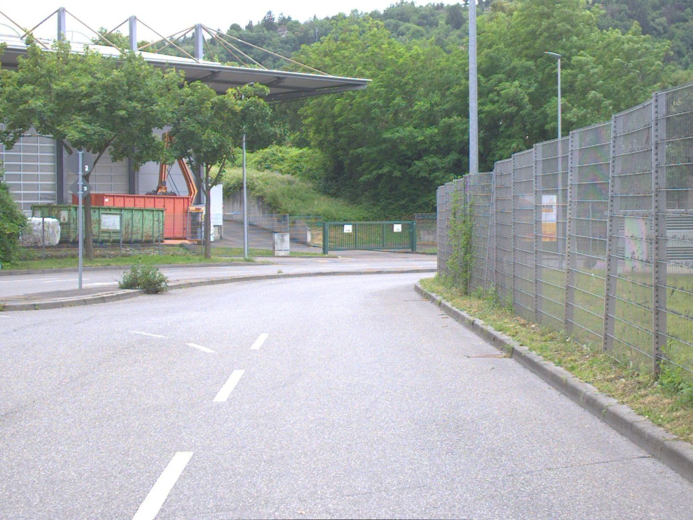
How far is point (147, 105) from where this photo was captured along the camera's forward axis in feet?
187

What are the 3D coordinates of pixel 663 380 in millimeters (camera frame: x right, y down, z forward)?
(2727, 1032, 12776)

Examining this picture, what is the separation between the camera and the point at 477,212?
1225 inches

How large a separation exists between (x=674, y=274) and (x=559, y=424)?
6.05 ft

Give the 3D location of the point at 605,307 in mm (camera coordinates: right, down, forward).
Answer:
(2812, 510, 16148)

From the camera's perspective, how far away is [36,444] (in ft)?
34.0

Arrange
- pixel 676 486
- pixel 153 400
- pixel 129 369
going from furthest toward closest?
pixel 129 369
pixel 153 400
pixel 676 486

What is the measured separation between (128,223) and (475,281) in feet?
134

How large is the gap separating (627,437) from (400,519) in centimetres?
358

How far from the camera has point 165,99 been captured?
57.4m

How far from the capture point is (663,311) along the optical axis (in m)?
13.0

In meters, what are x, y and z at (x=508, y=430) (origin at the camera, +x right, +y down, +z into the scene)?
(1.23, 1.28, 11.31)

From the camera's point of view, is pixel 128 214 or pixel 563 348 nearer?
pixel 563 348

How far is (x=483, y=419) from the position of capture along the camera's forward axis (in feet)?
39.5

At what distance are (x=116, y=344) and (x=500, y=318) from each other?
6.14 metres

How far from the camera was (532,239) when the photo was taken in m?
22.2

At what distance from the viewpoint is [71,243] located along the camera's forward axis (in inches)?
2606

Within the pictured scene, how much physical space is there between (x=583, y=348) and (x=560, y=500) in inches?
326

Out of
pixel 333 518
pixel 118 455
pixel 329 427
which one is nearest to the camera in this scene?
pixel 333 518

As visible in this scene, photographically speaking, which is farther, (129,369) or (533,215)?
(533,215)

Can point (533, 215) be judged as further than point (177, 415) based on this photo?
Yes

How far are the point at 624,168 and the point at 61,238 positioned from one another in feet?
175

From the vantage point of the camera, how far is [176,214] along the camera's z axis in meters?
72.4
